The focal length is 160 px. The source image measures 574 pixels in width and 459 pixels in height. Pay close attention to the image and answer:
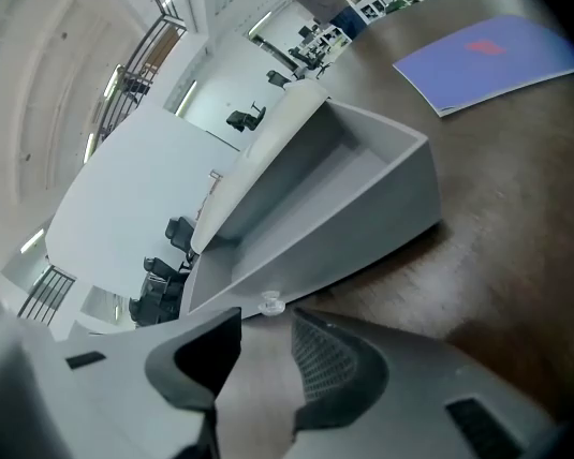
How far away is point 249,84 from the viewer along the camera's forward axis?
3463 millimetres

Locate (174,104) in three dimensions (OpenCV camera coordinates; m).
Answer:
(-2.757, -3.237, 2.922)

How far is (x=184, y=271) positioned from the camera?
2.09 metres

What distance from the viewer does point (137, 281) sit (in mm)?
2422

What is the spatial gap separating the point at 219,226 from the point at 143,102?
14.108 feet

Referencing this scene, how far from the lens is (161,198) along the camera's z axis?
196.8cm

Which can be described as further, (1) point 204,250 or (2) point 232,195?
(1) point 204,250

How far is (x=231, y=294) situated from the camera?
121 mm

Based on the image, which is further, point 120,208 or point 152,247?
point 152,247

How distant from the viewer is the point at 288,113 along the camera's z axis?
5.44 inches

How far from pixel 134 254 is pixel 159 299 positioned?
1126 mm

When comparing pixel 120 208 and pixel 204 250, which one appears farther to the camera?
pixel 120 208

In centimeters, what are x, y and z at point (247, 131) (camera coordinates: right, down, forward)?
(-107.0, -280.8, 411.2)

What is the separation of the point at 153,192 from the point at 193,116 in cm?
307.2

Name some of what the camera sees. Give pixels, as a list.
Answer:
- blue sheet [491,60]

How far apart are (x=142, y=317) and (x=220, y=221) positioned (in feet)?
9.20

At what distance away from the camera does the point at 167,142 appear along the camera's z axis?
65.95 inches

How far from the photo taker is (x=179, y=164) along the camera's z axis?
186.3cm
